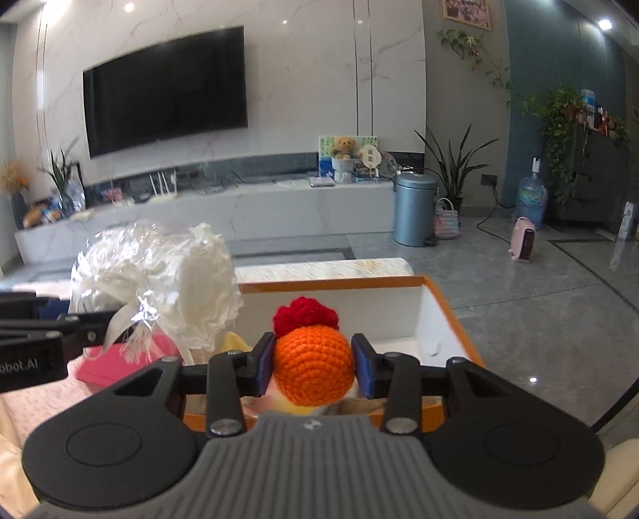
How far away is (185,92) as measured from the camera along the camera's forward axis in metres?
1.46

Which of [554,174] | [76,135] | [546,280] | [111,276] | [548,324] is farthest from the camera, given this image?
[554,174]

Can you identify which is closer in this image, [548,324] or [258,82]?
[548,324]

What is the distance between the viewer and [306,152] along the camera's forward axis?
1.82m

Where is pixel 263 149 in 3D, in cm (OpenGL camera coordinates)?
(-33.2, 75.9, -177.9)

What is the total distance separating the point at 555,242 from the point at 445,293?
1282 millimetres

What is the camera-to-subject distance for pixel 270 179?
1.86 meters

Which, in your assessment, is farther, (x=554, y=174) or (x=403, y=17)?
(x=554, y=174)

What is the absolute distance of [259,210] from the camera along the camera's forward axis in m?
1.72

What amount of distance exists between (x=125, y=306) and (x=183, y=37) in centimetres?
195.1

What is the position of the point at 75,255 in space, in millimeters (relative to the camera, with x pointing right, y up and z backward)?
(-1796, 100, -1714)

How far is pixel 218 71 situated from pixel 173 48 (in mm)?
359

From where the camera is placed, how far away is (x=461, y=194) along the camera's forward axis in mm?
2000

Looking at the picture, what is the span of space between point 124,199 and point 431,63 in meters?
2.32

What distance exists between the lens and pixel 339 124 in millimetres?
1737

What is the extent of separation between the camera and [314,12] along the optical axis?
135.0 cm

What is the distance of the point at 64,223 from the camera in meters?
1.59

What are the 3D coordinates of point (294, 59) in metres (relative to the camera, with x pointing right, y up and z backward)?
(-0.127, 1.277, -1.507)

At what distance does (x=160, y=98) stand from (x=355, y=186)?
4.403ft

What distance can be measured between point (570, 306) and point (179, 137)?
2.44 meters

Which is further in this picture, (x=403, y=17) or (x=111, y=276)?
(x=403, y=17)

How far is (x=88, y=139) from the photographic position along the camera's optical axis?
1.49 meters

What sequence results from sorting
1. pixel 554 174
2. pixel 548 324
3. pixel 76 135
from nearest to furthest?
pixel 548 324 → pixel 76 135 → pixel 554 174
